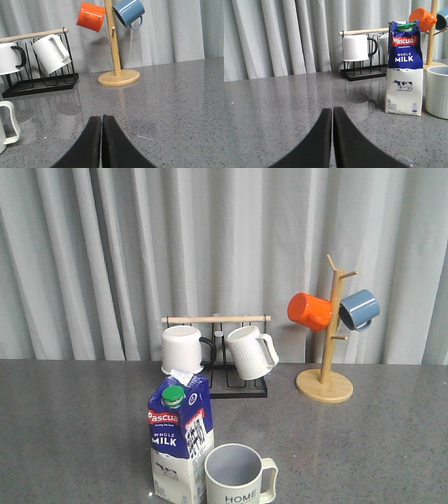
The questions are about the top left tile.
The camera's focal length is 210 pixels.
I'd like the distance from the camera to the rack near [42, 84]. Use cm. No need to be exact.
71cm
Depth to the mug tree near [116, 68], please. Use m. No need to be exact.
0.67m
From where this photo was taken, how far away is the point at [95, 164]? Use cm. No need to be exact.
7cm
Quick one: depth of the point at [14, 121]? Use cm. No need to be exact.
37cm
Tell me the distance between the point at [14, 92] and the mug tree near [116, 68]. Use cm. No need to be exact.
32cm
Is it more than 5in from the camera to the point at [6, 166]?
yes
